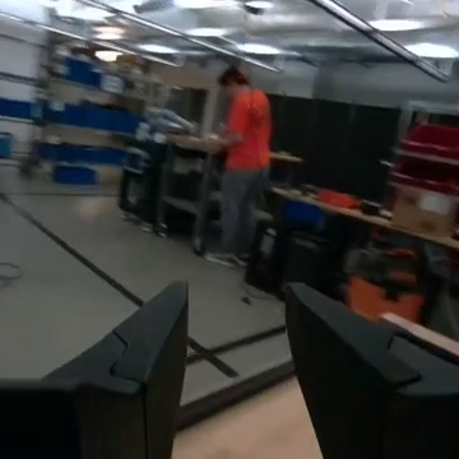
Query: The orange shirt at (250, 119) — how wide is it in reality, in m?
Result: 0.365 metres
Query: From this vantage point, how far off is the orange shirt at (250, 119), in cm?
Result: 338.1 centimetres
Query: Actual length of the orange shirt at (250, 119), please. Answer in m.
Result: 0.635 metres
